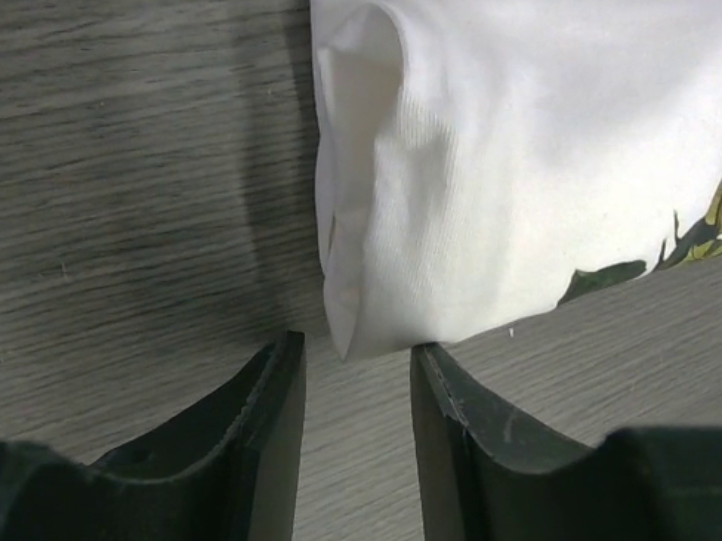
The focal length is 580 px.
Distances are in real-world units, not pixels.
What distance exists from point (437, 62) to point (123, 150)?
0.067m

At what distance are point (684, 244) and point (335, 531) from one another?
13.6 centimetres

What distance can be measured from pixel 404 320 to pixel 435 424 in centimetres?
3.8

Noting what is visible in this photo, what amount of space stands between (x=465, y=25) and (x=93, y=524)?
112 millimetres

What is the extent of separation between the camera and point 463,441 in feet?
0.259

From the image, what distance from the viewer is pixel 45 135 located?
115 millimetres

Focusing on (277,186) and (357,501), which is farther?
(357,501)

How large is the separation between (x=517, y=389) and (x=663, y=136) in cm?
10.0

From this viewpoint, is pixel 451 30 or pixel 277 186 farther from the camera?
pixel 277 186

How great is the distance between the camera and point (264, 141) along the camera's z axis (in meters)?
0.136

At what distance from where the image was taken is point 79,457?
0.138m

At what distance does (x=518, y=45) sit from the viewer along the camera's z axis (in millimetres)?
123

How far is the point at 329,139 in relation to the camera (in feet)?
0.417

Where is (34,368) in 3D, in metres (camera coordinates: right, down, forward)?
(-0.072, 0.022, 0.128)

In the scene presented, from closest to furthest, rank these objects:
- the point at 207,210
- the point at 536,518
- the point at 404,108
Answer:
the point at 536,518, the point at 404,108, the point at 207,210

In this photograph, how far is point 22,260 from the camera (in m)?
0.120

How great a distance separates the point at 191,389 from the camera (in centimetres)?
14.6

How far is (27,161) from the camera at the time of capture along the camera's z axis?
115 millimetres

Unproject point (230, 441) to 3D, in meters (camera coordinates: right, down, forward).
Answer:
(-0.018, 0.024, 0.080)

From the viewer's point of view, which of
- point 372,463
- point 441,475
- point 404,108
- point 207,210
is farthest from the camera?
point 372,463

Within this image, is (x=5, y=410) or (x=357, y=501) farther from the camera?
(x=357, y=501)

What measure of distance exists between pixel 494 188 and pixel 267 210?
5.5 cm

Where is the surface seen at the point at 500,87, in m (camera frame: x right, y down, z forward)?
(0.028, -0.037, 0.118)
